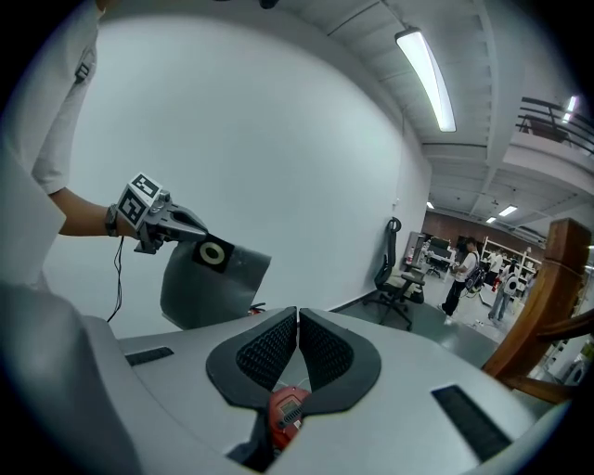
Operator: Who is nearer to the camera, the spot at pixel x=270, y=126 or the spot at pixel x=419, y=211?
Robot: The spot at pixel x=270, y=126.
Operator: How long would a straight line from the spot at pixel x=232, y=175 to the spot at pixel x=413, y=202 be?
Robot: 2.5 m.
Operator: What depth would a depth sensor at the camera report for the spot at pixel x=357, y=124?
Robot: 0.9 m.
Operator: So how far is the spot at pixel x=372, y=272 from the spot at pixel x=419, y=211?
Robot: 1.7 m.
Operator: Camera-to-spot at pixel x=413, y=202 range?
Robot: 1.8 m.
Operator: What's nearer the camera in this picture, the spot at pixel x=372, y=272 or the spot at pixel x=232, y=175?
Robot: The spot at pixel x=232, y=175.
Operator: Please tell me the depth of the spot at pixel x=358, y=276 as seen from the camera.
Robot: 1.4 m.
